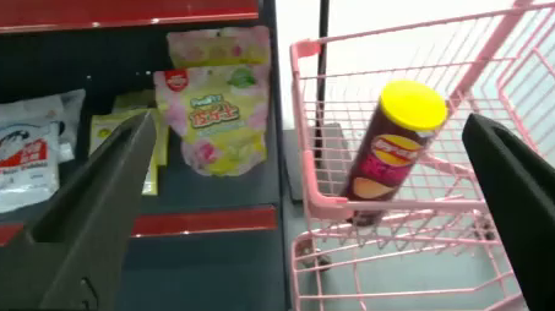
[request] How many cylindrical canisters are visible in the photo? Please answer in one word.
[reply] One
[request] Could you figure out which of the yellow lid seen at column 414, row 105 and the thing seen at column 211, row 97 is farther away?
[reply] The thing seen at column 211, row 97
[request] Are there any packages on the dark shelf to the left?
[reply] Yes, there are several.
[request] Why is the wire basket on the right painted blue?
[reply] The wire basket is pink, not blue.
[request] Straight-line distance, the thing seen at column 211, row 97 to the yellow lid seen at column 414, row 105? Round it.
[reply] 0.33 metres
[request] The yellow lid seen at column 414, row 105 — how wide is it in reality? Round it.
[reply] 0.06 metres
